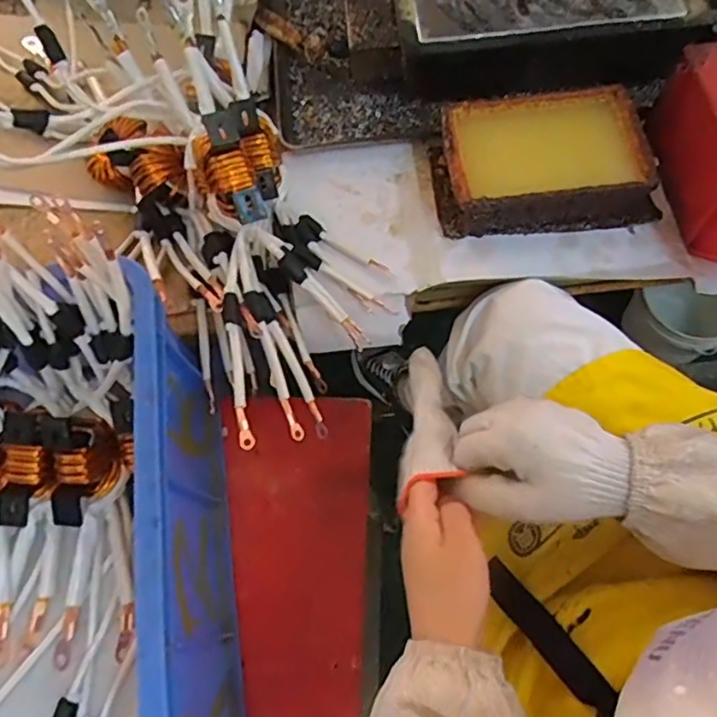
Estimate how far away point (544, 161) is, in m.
0.61
